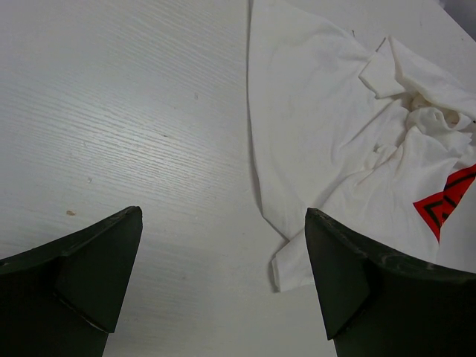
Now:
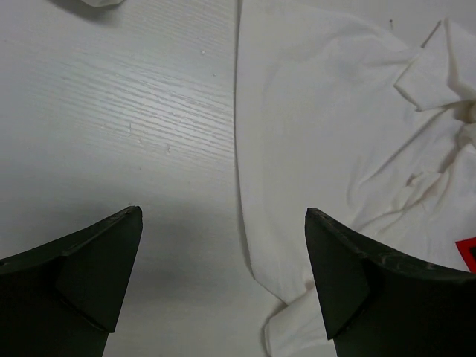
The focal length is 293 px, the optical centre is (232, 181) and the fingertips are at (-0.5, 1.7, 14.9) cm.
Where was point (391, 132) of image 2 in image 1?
[359, 110]
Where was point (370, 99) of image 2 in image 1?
[342, 83]
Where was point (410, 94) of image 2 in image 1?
[370, 83]
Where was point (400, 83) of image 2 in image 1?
[363, 75]
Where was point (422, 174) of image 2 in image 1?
[384, 145]
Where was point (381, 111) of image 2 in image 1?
[351, 93]
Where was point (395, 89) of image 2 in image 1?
[359, 79]
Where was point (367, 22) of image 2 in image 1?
[338, 27]
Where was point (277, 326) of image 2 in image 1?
[284, 255]
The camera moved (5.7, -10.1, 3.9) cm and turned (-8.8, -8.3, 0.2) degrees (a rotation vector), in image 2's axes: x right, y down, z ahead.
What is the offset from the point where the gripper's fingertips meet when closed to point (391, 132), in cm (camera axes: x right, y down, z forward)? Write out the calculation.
Match in image 1: (359, 110)
Lens distortion: small
Corrected for the turn = (359, 110) rotated by (8.8, 8.3, -0.2) degrees = (422, 51)
Parallax in y = 51 - 132 = -81 px
Pixels from centre = 51 - 181 = -130 px
Depth = (focal length · move down - pixels from centre · move ahead) / parallax = (293 · (-10.1) - (-130) · 3.9) / (-81) = (-2959.3 - (-507)) / (-81) = -2452.3 / (-81) = 30.3 cm
Right of the camera ≈ 16.7 cm
Down from the camera ≈ -5.1 cm
From the fingertips = (right, down, depth) - fingertips = (16.7, -5.1, 30.3) - (-0.5, 1.7, 14.9) = (17.2, -6.8, 15.4) cm
Would the fingertips close on that exact spot? no
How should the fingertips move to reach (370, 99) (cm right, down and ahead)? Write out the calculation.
Match in image 1: (342, 83)
Lens distortion: small
Corrected for the turn = (342, 83) rotated by (8.8, 8.3, -0.2) degrees = (403, 20)
Parallax in y = 20 - 99 = -79 px
Pixels from centre = 20 - 181 = -161 px
Depth = (focal length · move down - pixels from centre · move ahead) / parallax = (293 · (-10.1) - (-161) · 3.9) / (-79) = (-2959.3 - (-627.9)) / (-79) = -2331.4 / (-79) = 29.5 cm
Right of the camera = (x - centre x) · depth / focal length = (370 - 232) · 29.5 / 293 = 13.9 cm
Down from the camera = (y - centre y) · depth / focal length = (99 - 181) · 29.5 / 293 = -8.3 cm
From the fingertips = (right, down, depth) - fingertips = (13.9, -8.3, 29.5) - (-0.5, 1.7, 14.9) = (14.4, -10.0, 14.6) cm
Would the fingertips close on that exact spot? no
